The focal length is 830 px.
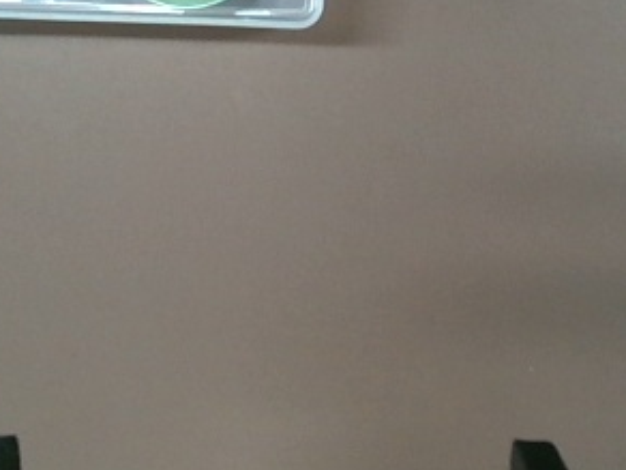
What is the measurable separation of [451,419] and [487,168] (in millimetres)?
199

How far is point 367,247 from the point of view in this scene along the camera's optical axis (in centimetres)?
63.3

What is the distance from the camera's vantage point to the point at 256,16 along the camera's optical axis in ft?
1.966

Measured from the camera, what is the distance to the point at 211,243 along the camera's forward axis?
2.097 feet

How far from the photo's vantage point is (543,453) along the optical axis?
145mm

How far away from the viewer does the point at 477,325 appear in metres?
0.641

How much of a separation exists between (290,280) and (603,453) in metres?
0.279

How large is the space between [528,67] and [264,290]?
25.8cm

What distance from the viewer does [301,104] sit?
0.614 metres

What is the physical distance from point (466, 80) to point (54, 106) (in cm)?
30.9

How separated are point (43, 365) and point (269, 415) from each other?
7.19 inches

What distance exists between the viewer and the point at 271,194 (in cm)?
62.9

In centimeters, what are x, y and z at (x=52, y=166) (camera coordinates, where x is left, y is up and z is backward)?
(19.9, 5.3, -63.4)

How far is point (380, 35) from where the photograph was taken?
60.0cm

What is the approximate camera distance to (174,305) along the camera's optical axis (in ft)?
2.136

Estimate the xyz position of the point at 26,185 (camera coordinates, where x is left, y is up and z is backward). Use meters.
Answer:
(0.220, 0.038, -0.638)

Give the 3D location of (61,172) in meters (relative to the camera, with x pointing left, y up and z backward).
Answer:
(0.192, 0.048, -0.634)

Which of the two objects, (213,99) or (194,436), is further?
(194,436)

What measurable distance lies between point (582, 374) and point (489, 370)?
2.78 inches

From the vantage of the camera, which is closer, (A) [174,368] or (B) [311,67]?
(B) [311,67]

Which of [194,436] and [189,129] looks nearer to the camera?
[189,129]
